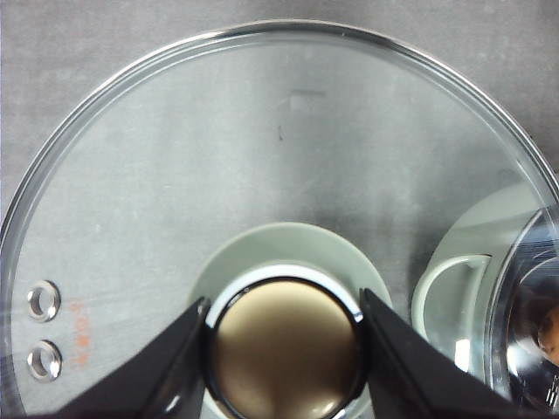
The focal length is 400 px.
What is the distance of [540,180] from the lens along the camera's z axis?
18.5cm

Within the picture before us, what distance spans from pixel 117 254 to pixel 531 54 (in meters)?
0.439

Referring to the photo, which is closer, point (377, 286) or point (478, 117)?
point (478, 117)

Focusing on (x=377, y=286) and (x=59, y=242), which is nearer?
(x=377, y=286)

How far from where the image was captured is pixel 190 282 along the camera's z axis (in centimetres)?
37.1

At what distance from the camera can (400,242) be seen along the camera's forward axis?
36.9 centimetres

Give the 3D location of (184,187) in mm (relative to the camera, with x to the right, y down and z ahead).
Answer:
(-102, -21, 383)

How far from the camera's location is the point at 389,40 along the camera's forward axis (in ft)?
0.549

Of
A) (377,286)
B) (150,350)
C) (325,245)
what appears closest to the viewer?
(150,350)

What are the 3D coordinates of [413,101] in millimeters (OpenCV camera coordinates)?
(119, -104, 386)

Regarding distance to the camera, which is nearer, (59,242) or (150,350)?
(150,350)

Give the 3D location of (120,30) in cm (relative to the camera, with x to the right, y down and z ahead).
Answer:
(-17.4, -18.1, 40.6)

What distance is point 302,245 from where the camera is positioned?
0.117m

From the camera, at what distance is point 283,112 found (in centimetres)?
39.0

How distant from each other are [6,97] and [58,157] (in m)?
0.309

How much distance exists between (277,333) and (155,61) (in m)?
0.130

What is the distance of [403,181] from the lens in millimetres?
377

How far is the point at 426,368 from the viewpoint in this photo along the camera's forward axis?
8.3cm

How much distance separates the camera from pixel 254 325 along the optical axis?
0.330 feet

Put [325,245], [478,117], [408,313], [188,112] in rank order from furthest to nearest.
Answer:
[188,112] > [408,313] > [478,117] > [325,245]

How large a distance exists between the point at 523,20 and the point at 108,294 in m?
0.478

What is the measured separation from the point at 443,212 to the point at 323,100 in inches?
6.16

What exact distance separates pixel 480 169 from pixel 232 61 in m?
0.262
